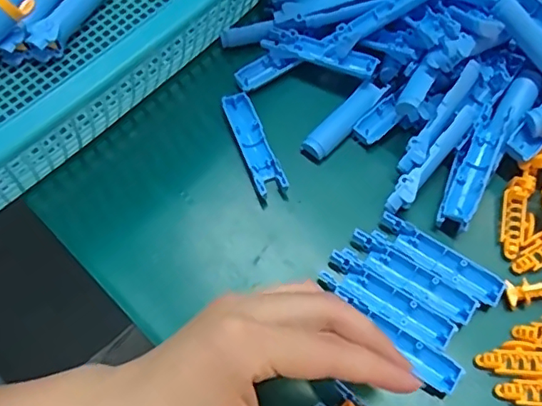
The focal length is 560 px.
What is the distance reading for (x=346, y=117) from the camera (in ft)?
1.21

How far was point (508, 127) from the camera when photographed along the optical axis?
0.35m

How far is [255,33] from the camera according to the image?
15.36 inches

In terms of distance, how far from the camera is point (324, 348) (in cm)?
24.1

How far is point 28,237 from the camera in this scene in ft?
3.30

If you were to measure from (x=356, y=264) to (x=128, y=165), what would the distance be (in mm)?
162

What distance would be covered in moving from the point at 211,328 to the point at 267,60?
0.21 metres

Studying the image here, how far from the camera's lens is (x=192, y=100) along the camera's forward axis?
1.272 feet

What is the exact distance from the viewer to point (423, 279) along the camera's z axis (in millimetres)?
325

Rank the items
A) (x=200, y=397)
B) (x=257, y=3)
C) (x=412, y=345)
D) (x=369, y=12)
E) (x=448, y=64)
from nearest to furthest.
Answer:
(x=200, y=397) → (x=412, y=345) → (x=448, y=64) → (x=369, y=12) → (x=257, y=3)

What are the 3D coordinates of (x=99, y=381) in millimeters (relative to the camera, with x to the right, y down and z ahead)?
(-79, 82, 255)

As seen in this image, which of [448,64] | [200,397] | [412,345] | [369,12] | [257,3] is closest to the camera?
[200,397]

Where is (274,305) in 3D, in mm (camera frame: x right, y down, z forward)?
(2, 46, 252)

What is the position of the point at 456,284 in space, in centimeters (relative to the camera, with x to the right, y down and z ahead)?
(10.5, 4.6, 31.8)

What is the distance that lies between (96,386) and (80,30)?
26.4 cm

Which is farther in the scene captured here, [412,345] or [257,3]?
[257,3]

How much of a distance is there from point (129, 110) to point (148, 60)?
5.0 centimetres

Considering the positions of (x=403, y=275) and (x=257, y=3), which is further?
(x=257, y=3)

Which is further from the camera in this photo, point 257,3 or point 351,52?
point 257,3

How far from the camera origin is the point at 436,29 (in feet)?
1.15

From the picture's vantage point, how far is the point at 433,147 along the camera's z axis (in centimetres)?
33.8

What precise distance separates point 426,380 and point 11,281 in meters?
0.95

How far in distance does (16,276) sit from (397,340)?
933mm
